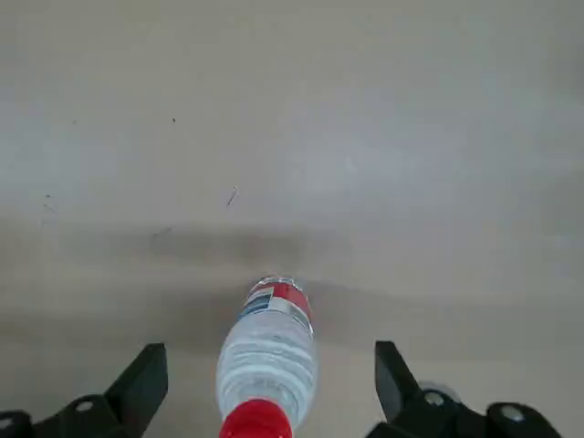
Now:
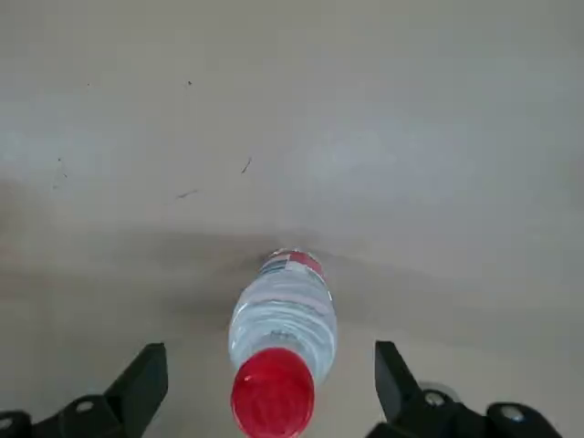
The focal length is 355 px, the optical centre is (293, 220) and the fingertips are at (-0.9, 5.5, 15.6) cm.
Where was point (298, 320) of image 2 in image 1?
[280, 367]
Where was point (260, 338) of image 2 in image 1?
[244, 385]
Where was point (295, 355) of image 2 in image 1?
[274, 406]
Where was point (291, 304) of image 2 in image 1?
[273, 351]
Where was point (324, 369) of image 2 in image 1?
[302, 413]
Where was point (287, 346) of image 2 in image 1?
[267, 396]
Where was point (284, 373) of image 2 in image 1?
[263, 427]
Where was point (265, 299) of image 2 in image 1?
[249, 347]
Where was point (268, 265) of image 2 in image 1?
[253, 300]
